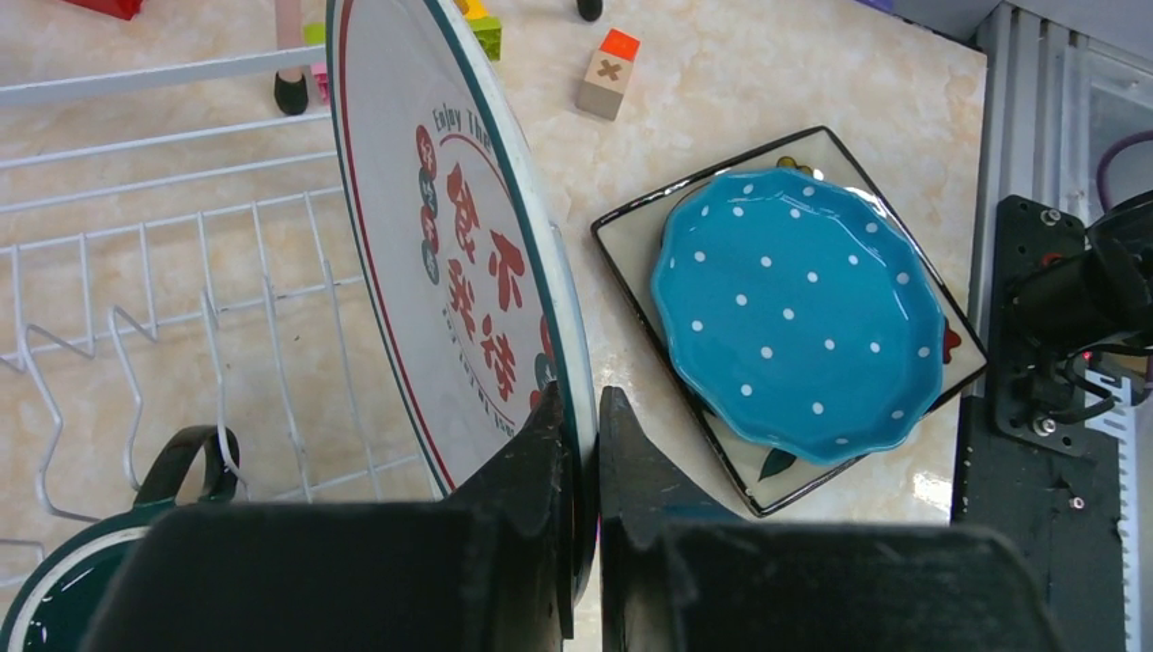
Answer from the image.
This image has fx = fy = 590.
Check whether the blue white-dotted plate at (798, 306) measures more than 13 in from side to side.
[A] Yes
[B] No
[B]
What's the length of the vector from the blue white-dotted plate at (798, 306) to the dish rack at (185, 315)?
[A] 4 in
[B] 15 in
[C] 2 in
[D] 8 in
[B]
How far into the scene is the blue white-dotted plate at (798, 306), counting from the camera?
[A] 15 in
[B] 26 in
[A]
